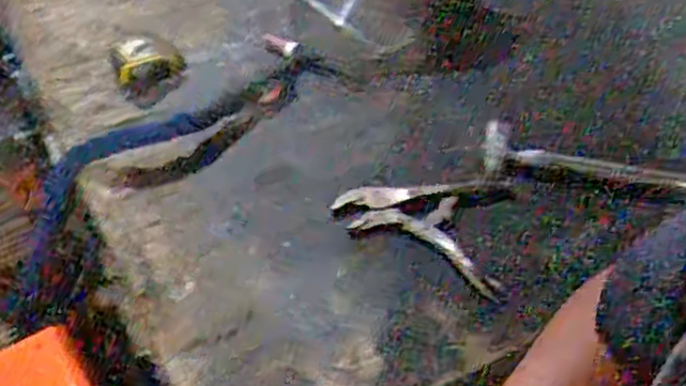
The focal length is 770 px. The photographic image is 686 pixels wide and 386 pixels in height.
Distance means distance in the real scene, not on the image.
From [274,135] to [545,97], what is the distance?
347 mm

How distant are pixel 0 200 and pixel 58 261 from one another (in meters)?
0.170

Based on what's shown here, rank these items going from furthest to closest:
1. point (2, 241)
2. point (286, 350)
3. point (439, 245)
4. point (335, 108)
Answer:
point (2, 241), point (335, 108), point (439, 245), point (286, 350)

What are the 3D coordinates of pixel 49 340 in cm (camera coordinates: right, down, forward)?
(-39.4, 19.8, 102.4)

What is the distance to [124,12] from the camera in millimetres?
1147

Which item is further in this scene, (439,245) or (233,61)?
(233,61)

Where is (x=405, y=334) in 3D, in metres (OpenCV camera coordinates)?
(0.065, 0.148, 0.806)

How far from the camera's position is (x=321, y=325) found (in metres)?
0.812

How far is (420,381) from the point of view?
772mm

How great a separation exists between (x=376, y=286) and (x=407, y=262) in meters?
0.045

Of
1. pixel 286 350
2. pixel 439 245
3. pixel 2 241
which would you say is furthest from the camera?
pixel 2 241

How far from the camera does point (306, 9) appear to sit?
105.1cm

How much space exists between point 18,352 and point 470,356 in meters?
0.621

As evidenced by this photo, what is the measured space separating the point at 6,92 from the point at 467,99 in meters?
0.706

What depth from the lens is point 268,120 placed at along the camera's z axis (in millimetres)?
1007

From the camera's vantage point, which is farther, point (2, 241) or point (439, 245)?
point (2, 241)

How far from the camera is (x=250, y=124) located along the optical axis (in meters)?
1.011

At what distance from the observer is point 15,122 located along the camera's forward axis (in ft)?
3.919

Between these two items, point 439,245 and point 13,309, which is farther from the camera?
point 13,309

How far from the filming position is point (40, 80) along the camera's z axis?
1.006 meters

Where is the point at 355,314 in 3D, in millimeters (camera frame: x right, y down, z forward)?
(14, 130, 822)

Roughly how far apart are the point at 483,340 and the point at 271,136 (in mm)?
397

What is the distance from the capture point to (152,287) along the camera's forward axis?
2.751 ft
